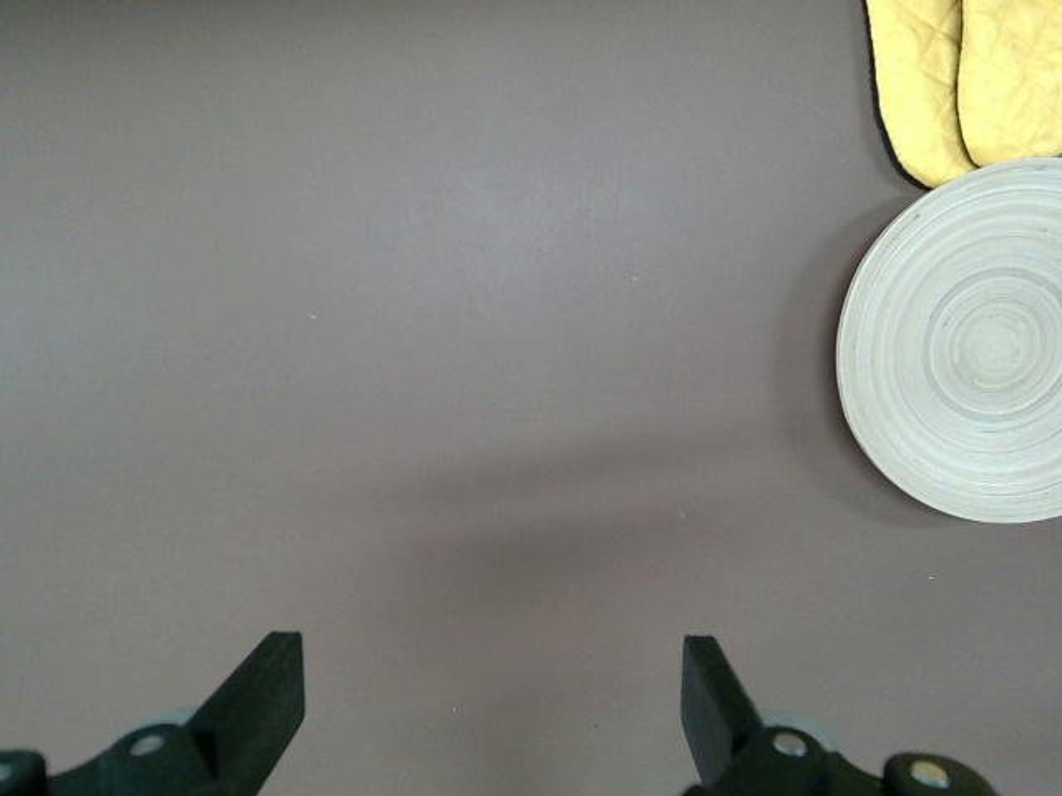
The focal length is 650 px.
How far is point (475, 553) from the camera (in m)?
0.585
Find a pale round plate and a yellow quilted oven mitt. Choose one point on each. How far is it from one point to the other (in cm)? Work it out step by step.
Pale round plate: at (949, 335), depth ≈ 54.6 cm
Yellow quilted oven mitt: at (916, 33), depth ≈ 52.0 cm
Offset in the image plane ≈ 24.7 cm
Depth offset = 54.6 - 52.0 = 2.6 cm
Straight-line distance = sqrt(offset in the image plane^2 + depth offset^2) = sqrt(24.7^2 + 2.6^2) = 24.8 cm
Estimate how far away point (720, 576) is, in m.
0.588
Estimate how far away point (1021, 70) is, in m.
0.517
